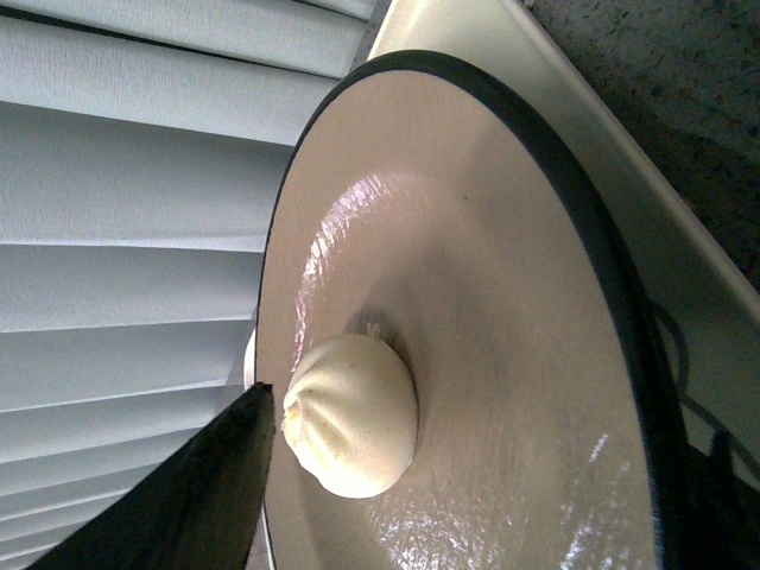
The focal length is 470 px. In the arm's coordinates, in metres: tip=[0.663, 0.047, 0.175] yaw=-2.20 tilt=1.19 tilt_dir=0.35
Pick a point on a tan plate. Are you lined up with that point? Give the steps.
Tan plate: at (439, 219)
Going straight down, the gripper lands at: (516, 387)
Offset right in the picture ~ -0.027 m
Offset up in the picture ~ 0.044 m
Picture right, in the arm's axes = (cos(yaw), sin(yaw)) = (cos(-2.20), sin(-2.20)) = (-0.589, -0.808)
Picture up, in the arm's axes = (-sin(yaw), cos(yaw)) = (0.808, -0.589)
Move = offset right * picture right + offset up * picture up = -0.027 * (-0.589, -0.808) + 0.044 * (0.808, -0.589) = (0.051, -0.004) m
New position = tip + move = (0.663, 0.047) + (0.051, -0.004) = (0.714, 0.043) m
Length of the move = sqrt(0.051**2 + (-0.004)**2) = 0.051 m
Lined up (within 0.02 m)? 0.051 >= 0.02, so no
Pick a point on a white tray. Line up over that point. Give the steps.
White tray: at (690, 276)
Going straight down, the gripper lands at: (516, 387)
Offset right in the picture ~ 0.025 m
Offset up in the picture ~ 0.027 m
Picture right, in the arm's axes = (cos(yaw), sin(yaw)) = (cos(-2.20), sin(-2.20)) = (-0.589, -0.808)
Picture up, in the arm's axes = (-sin(yaw), cos(yaw)) = (0.808, -0.589)
Move = offset right * picture right + offset up * picture up = 0.025 * (-0.589, -0.808) + 0.027 * (0.808, -0.589) = (0.007, -0.036) m
New position = tip + move = (0.663, 0.047) + (0.007, -0.036) = (0.670, 0.011) m
Length of the move = sqrt(0.007**2 + (-0.036)**2) = 0.037 m
Lined up before moving (within 0.02 m)? 0.037 >= 0.02, so no
